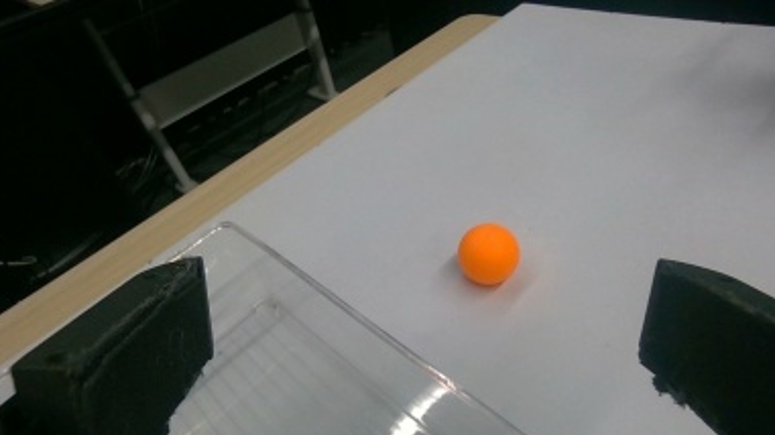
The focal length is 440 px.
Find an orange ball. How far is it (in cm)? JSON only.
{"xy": [489, 251], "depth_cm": 28.3}
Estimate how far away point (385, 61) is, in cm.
226.6
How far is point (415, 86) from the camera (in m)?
0.531
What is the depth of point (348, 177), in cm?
42.8
